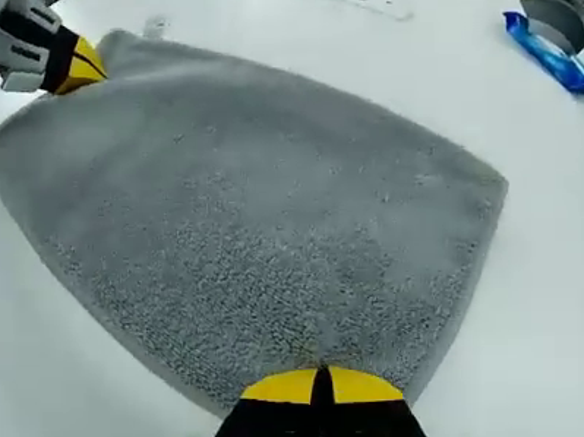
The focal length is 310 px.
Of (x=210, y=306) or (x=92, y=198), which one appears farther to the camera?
(x=92, y=198)

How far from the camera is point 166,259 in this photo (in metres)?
0.137

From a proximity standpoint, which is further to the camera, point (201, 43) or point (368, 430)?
point (201, 43)

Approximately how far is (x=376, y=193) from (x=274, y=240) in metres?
0.057

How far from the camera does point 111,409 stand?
0.105m

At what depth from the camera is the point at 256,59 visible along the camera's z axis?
8.81 inches

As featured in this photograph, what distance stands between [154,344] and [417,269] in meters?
0.124

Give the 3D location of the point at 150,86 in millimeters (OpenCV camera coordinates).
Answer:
(-103, -96, 193)

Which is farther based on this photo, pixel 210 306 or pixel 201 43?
pixel 201 43

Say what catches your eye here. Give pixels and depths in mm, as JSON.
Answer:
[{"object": "white table", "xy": [561, 329], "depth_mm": 123}, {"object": "grey towel", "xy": [245, 205], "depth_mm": 150}]

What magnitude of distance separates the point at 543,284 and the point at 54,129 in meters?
0.346

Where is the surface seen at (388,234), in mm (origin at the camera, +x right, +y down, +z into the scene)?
(46, 7, 142)

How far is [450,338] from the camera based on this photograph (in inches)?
4.85

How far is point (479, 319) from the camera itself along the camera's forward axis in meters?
0.129

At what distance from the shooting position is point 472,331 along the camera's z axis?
0.414 feet

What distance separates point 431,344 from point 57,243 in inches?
7.86

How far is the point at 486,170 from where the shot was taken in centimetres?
16.8

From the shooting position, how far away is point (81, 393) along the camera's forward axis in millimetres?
107
